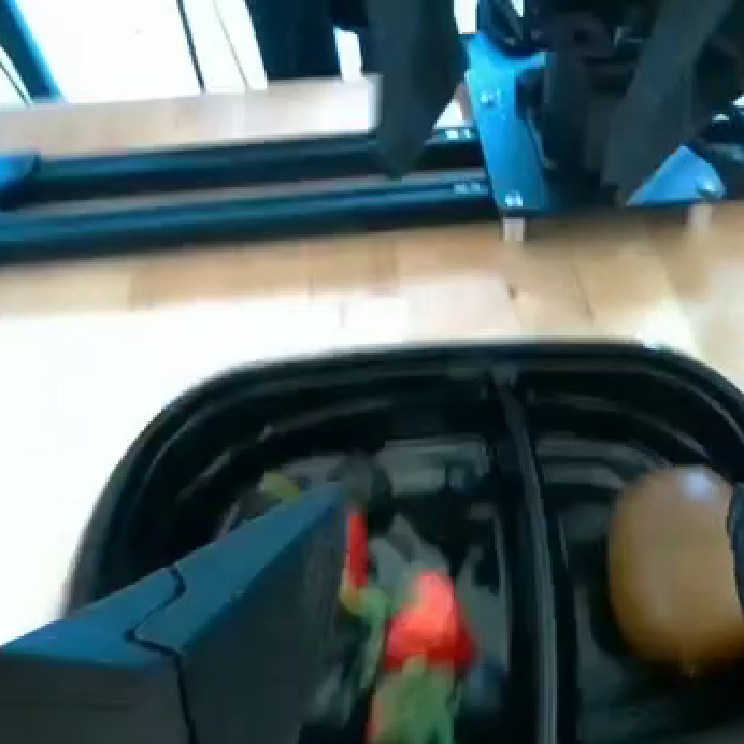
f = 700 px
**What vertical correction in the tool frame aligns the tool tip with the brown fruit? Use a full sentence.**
The tool-frame vertical offset from the gripper line to the brown fruit comes out to 7.8 cm down.

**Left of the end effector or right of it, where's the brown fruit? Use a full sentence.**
Relative to the end effector, the brown fruit falls on the right.

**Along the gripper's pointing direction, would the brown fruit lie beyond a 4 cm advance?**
Yes.

